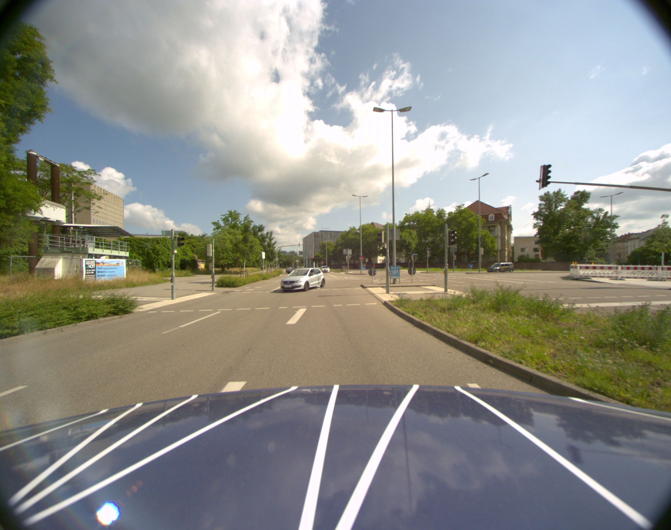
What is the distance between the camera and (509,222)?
77.1m

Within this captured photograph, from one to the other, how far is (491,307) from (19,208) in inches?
771

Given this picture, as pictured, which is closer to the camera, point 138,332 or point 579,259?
point 138,332

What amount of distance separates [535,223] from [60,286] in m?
98.0

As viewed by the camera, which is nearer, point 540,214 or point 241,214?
point 241,214

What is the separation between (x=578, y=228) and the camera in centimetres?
7200

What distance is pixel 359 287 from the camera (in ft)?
52.8

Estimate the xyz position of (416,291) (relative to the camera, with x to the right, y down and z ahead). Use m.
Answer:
(4.45, 1.33, 13.13)

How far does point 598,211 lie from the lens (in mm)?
58716

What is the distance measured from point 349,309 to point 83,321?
7.89m

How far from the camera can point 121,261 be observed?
60.9 ft

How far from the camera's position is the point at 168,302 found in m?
11.7

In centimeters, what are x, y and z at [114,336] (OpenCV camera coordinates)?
(-586, 180, 620)

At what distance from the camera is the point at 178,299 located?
1263 cm

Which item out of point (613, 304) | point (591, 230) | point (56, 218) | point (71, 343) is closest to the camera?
point (71, 343)

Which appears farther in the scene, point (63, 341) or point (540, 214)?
point (540, 214)

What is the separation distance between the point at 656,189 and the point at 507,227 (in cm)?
7164

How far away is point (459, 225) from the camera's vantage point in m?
65.9

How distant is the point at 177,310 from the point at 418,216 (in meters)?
72.7

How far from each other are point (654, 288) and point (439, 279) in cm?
1183

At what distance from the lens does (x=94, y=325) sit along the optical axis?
7019mm

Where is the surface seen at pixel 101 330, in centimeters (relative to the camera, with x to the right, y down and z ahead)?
(-681, 181, 682)

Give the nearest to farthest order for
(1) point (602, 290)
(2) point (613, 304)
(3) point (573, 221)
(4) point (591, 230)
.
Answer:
1. (2) point (613, 304)
2. (1) point (602, 290)
3. (4) point (591, 230)
4. (3) point (573, 221)
